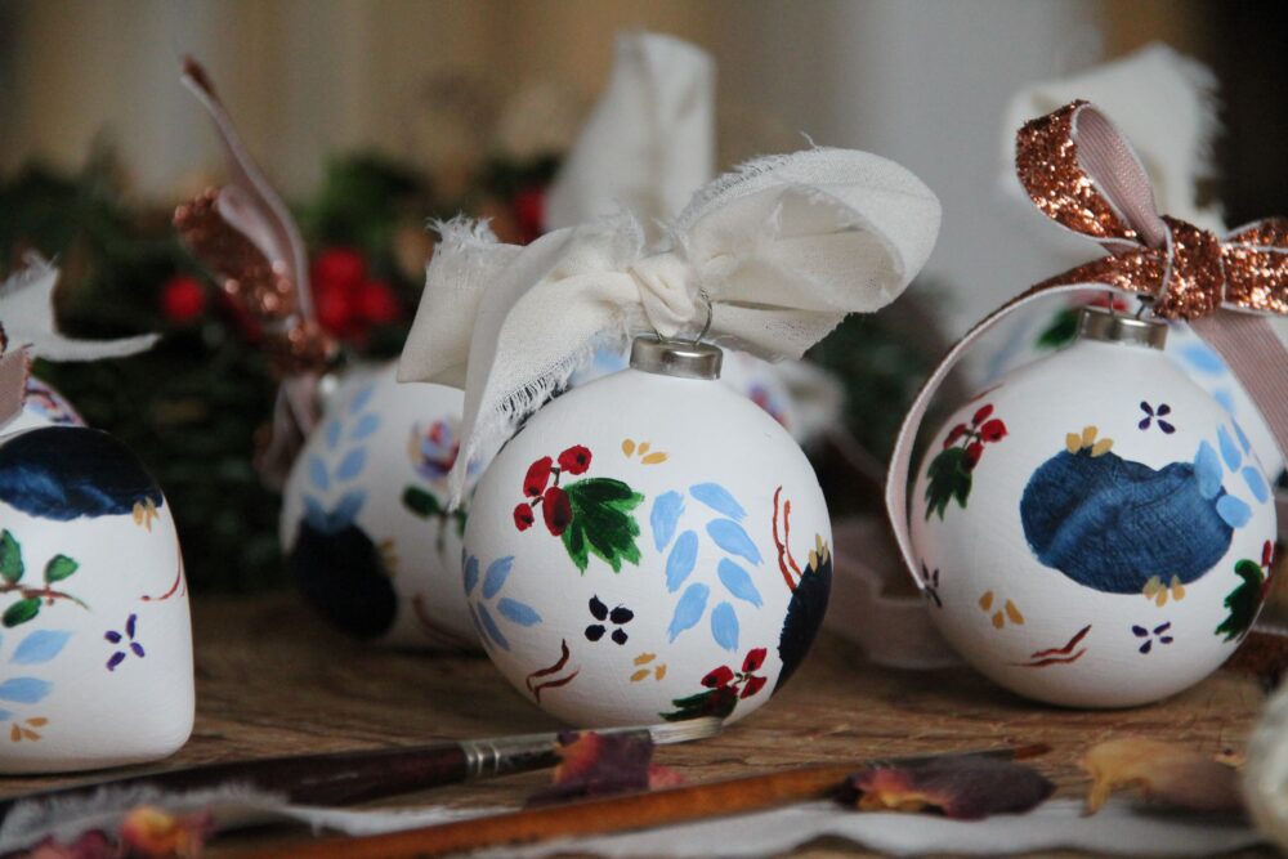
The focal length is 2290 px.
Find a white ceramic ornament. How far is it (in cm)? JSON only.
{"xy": [1092, 526], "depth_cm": 44.4}
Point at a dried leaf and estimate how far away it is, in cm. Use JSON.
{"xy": [952, 788], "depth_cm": 39.2}
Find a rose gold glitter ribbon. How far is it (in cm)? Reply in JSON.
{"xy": [259, 282], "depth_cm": 54.0}
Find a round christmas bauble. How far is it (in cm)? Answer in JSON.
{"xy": [649, 547], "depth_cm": 41.9}
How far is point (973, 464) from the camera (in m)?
0.459
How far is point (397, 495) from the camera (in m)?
0.501
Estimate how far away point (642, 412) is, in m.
0.430
